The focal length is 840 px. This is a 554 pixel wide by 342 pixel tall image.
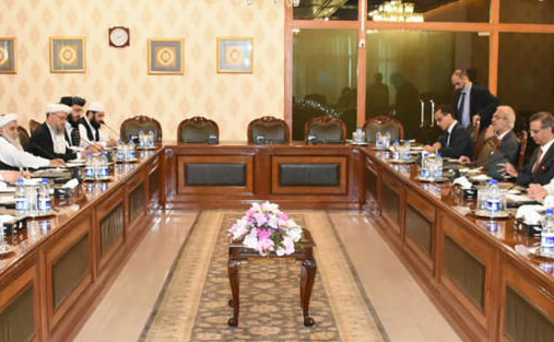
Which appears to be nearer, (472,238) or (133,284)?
(472,238)

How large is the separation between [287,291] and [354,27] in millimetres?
6386

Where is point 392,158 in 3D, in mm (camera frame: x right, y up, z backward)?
(1130, 114, -8261)

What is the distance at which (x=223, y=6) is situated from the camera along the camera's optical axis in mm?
11460

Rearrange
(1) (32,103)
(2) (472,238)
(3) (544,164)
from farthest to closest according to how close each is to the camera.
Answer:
(1) (32,103) → (3) (544,164) → (2) (472,238)

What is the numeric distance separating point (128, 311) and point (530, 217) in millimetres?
2614

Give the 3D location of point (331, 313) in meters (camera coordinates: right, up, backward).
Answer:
(0.36, -0.93, -5.44)

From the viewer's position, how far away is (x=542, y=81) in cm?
1183

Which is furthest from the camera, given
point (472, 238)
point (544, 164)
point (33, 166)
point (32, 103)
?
point (32, 103)

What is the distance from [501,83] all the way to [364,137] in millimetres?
2834

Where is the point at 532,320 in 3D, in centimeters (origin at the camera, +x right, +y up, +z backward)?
(113, -66, -370)

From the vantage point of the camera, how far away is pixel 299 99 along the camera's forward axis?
11.7 meters

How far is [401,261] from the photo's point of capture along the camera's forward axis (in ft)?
22.6

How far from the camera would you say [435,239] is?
18.8 feet

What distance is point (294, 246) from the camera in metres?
5.16

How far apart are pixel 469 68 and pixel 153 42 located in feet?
14.2

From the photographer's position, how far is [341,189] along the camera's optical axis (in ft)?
31.4

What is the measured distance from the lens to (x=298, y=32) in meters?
11.6

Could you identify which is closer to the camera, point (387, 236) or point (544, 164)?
point (544, 164)

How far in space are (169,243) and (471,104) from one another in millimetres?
4008

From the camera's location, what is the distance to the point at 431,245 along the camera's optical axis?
588cm

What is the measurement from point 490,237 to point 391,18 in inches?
306
